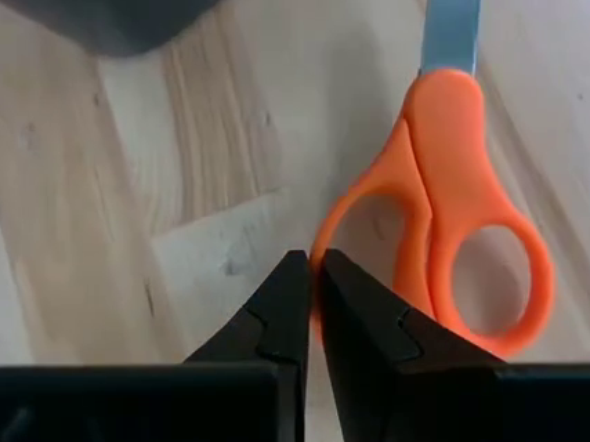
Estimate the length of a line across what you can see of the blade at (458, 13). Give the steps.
Actual size ≈ 1.3 cm
Endpoints: (426, 11), (478, 15)
Size in pixels = √((478 − 426)² + (15 − 11)²) = 52 px
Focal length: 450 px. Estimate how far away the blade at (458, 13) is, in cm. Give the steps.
Distance from the camera = focal length × actual size / size in pixels = 450 × 1.3 / 52 = 11.2 cm
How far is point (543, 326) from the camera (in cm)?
11.6
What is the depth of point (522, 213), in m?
0.118
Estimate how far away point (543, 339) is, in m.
0.115
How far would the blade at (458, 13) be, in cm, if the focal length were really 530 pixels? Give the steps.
Distance from the camera = focal length × actual size / size in pixels = 530 × 1.3 / 52 = 13.2 cm
